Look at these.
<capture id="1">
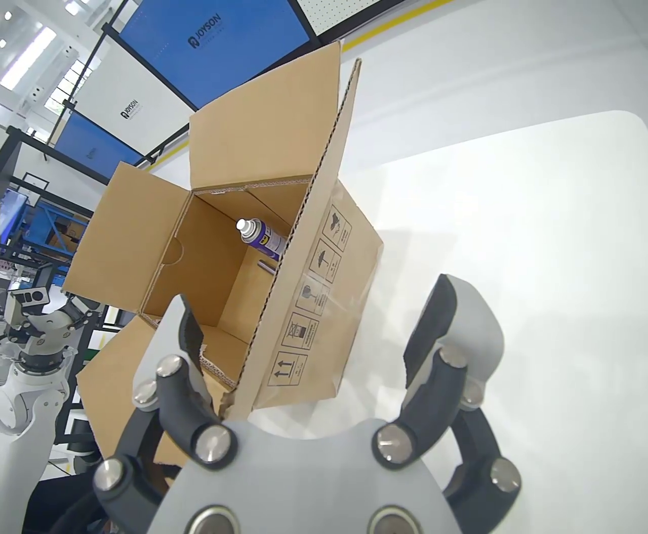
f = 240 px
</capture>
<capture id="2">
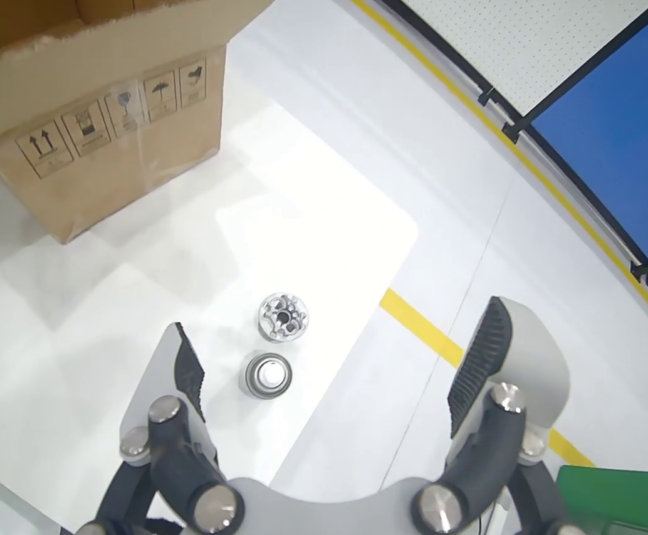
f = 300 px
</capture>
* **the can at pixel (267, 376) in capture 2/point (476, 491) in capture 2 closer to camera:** point (476, 491) in capture 2
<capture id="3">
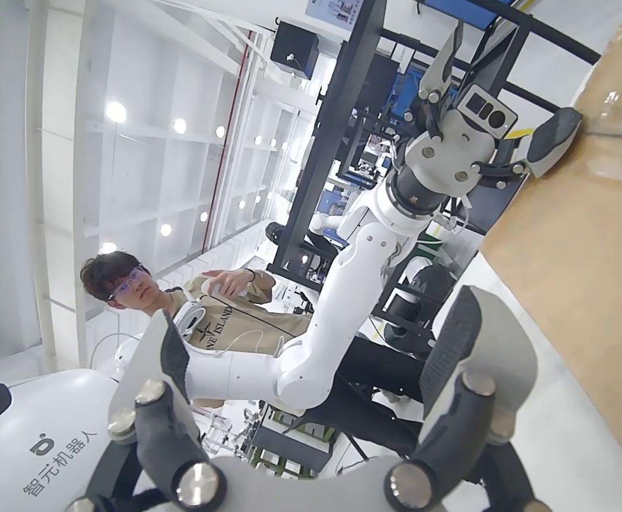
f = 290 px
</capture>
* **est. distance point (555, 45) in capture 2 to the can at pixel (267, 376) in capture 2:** 235 centimetres
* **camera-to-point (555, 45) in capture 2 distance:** 160 centimetres
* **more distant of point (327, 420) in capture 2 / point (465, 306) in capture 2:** point (465, 306) in capture 2
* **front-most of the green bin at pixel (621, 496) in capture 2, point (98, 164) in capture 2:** point (98, 164) in capture 2
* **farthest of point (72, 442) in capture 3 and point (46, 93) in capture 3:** point (46, 93) in capture 3
